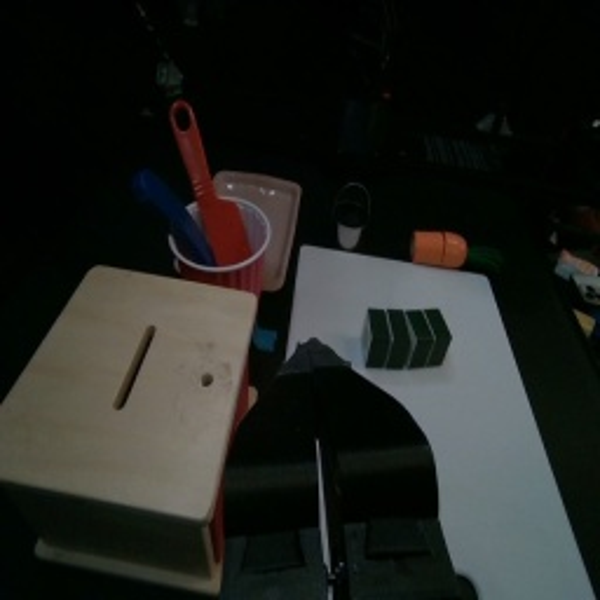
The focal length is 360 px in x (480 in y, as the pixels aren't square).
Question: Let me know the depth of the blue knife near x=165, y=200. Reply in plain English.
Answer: The blue knife near x=165, y=200 is at a depth of 0.287 m.

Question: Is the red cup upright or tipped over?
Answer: Upright

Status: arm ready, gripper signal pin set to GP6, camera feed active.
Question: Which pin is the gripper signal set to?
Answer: GP6

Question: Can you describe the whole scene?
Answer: A dimly lit dark surface holds a wooden box with a slot in its top, a cup of utensils, a pinkish tray and a flat white board. Dark green blocks sit on the board, and an orange toy carrot lies near its far edge. A black gripper reaches in from the bottom of the view.

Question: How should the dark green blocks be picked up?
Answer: Grip them gently from opposite sides so the row of pieces doesn't come apart.

